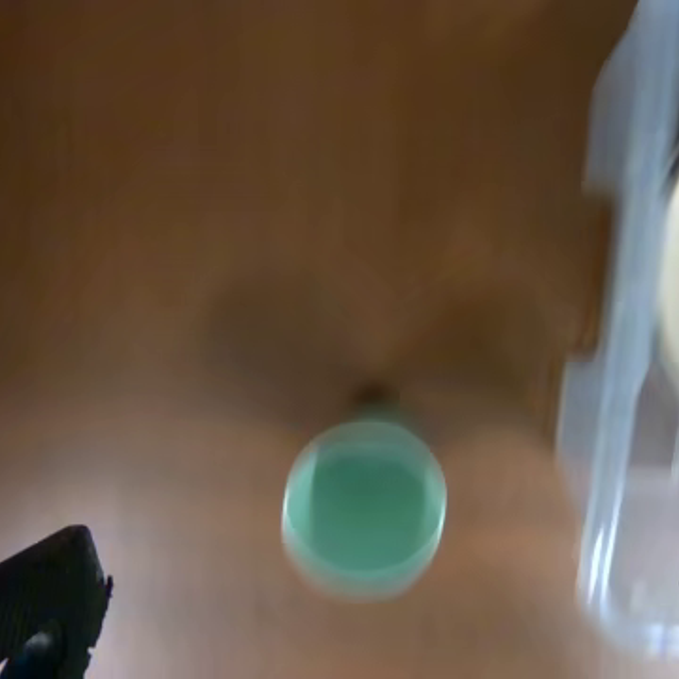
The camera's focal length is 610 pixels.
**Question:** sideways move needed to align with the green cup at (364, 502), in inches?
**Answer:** Best guess: 0.8 inches left.

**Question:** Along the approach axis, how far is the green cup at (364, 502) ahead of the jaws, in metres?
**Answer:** Looks like 0.182 metres.

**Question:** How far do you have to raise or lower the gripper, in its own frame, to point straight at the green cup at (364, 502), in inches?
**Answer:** Shift 5.8 inches down.

